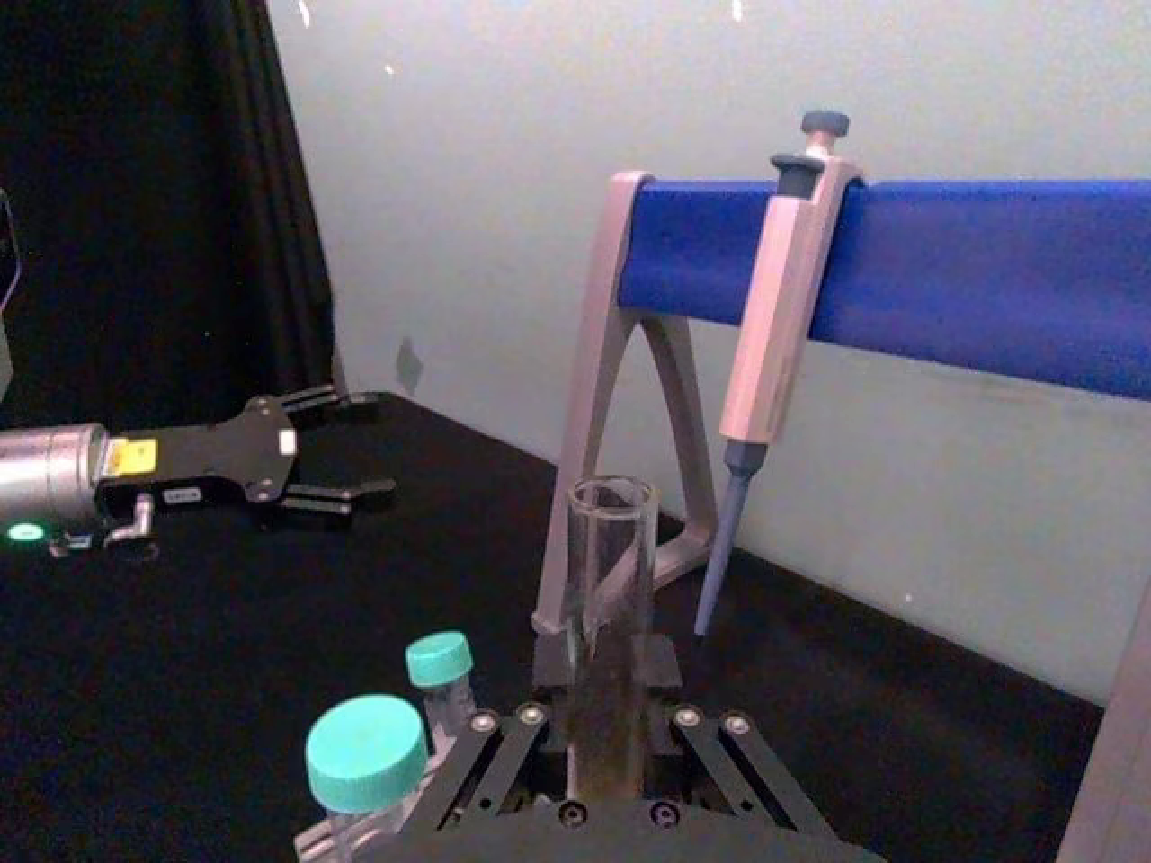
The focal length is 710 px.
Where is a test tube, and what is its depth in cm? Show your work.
Pixel: (365, 750)
Edge pixels: (312, 791), (427, 758)
Apparent size = sqrt((427 - 312)^2 + (791 - 758)^2) = 120 px
Physical size ≈ 3.2 cm
Distance from the camera = focal length * physical size / apparent size = 710 * 3.2 / 120 = 18.9 cm
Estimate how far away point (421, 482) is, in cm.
65.9
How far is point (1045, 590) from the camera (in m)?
0.380
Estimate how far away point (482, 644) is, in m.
0.436
